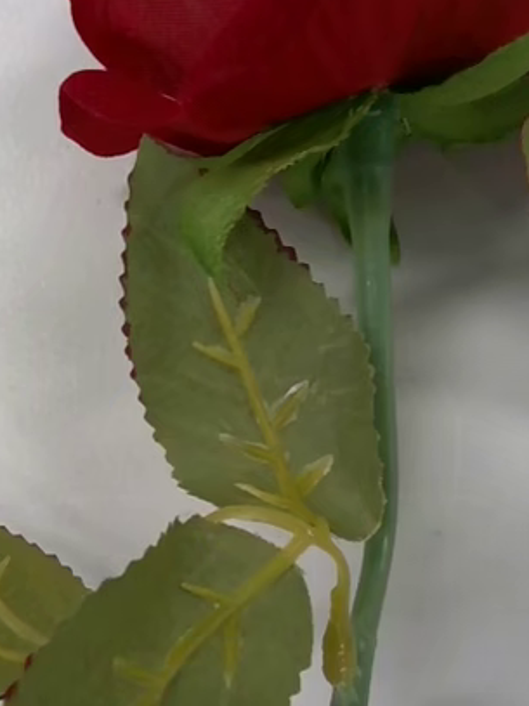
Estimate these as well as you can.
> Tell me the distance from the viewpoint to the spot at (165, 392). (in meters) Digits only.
0.109
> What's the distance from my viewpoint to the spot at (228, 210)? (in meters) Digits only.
0.100
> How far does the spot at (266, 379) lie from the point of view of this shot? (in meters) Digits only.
0.107
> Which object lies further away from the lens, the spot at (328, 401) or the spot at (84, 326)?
spot at (84, 326)
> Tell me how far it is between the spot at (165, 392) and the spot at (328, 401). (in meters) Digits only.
0.026
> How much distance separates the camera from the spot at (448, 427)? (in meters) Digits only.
0.134
